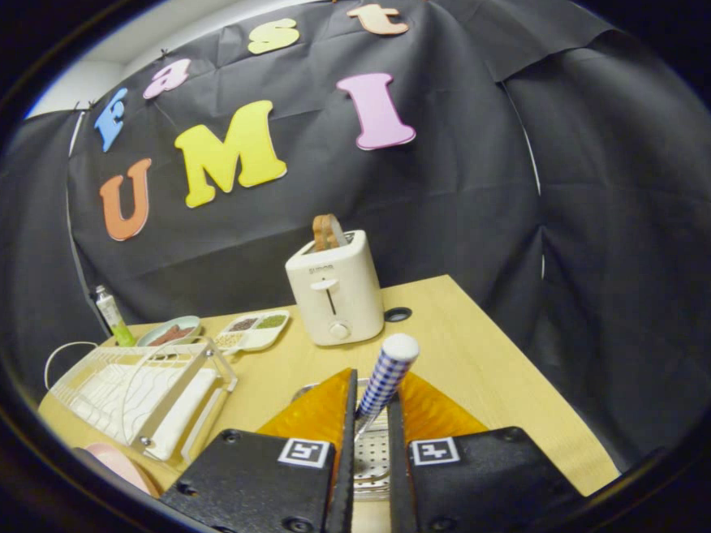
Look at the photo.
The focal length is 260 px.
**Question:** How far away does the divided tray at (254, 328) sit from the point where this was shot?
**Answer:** 51.3 cm

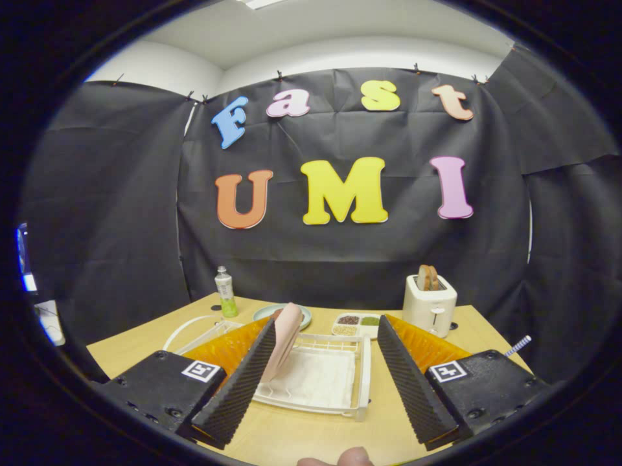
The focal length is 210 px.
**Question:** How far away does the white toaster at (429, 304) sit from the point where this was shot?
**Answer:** 43.5 cm

